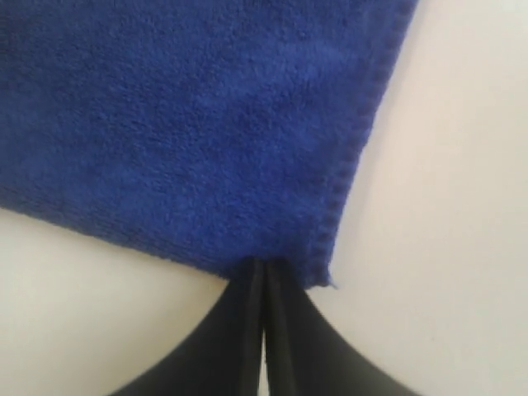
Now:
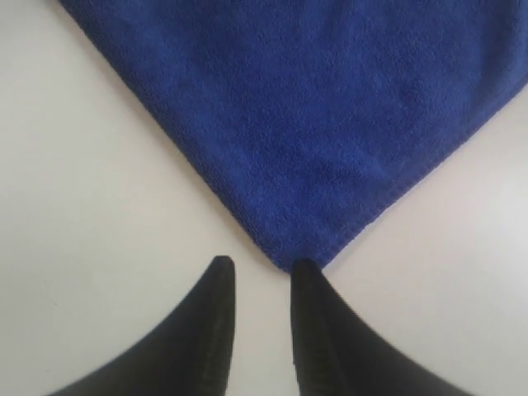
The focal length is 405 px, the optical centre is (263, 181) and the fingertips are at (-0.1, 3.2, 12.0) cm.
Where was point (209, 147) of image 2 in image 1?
[71, 195]
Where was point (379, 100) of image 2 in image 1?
out of view
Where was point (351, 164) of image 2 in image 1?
[284, 78]
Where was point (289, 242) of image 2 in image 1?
[263, 251]
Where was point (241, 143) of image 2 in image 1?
[114, 157]
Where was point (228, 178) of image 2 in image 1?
[126, 218]
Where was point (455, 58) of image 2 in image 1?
out of view
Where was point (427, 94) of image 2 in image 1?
out of view
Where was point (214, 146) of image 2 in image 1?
[79, 188]
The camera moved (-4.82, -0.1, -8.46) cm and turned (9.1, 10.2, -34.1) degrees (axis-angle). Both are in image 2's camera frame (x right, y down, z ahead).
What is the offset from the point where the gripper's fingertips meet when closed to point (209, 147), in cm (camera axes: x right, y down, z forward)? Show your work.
In image 1: (71, 195)
Lens distortion: small
Without the rotation = (71, 195) rotated by (-9.1, -10.2, 34.1) degrees = (-12, 117)
Parallax in x = -12 - 209 = -221 px
Pixels from centre = -12 - 263 = -275 px
Depth = (focal length * move right - pixels from centre * move ahead) / parallax = (405 * (-4.82) - (-275) * (-8.46)) / (-221) = (-1952.1 - 2326.5) / (-221) = -4278.6 / (-221) = 19.4 cm
Right of the camera = (x - centre x) * depth / focal length = (209 - 263) * 19.4 / 405 = -2.6 cm
Down from the camera = (y - centre y) * depth / focal length = (147 - 181) * 19.4 / 405 = -1.6 cm
From the fingertips = (right, down, depth) - fingertips = (-2.6, -1.6, 19.4) - (-0.1, 3.2, 12.0) = (-2.5, -4.8, 7.4) cm
Would closing now pinch that exact spot? no
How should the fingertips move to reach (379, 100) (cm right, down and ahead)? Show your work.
In image 1: out of view, so can't triangulate
Depth ~ 21.3 cm
Right of the camera = (x - centre x) * depth / focal length = (379 - 263) * 21.3 / 405 = 6.1 cm
Down from the camera = (y - centre y) * depth / focal length = (100 - 181) * 21.3 / 405 = -4.3 cm
From the fingertips = (right, down, depth) - fingertips = (6.1, -4.3, 21.3) - (-0.1, 3.2, 12.0) = (6.2, -7.5, 9.3) cm
Would closing now pinch that exact spot? no
